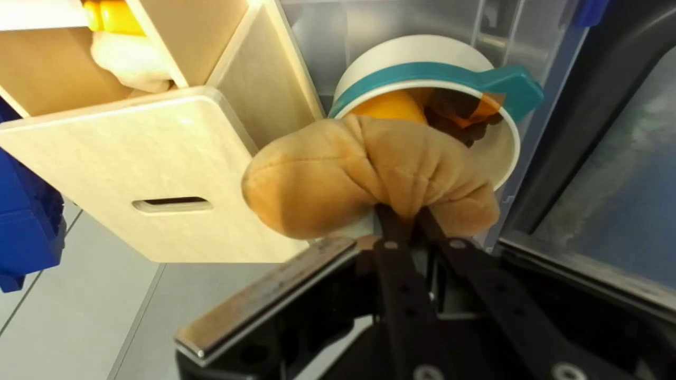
The bread located at (328, 168): more than 27 cm from the lens or not?
a) Yes
b) No
b

Under 30 cm from the camera, the spot at pixel (535, 176)?
a) Yes
b) No
b

If I'm looking through this camera, how far away is the bowl located at (412, 72)?
a) 22 cm
b) 32 cm
c) 10 cm
d) 14 cm
a

